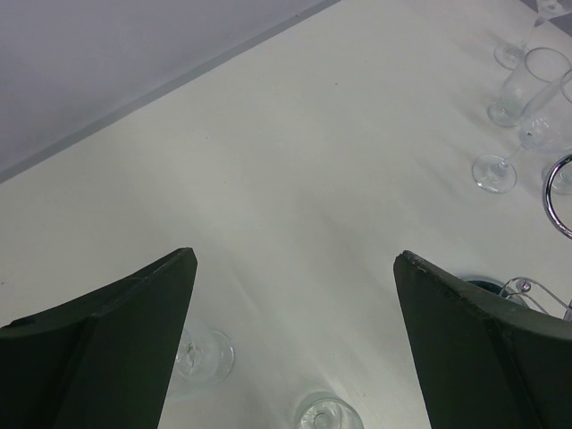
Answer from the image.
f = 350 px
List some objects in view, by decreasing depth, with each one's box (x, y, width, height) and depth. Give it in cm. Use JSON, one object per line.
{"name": "clear drinking glass", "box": [487, 47, 85, 81], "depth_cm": 52.0}
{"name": "clear drinking glass", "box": [472, 70, 100, 123], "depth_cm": 46.5}
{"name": "clear drinking glass", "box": [167, 319, 68, 81], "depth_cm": 46.1}

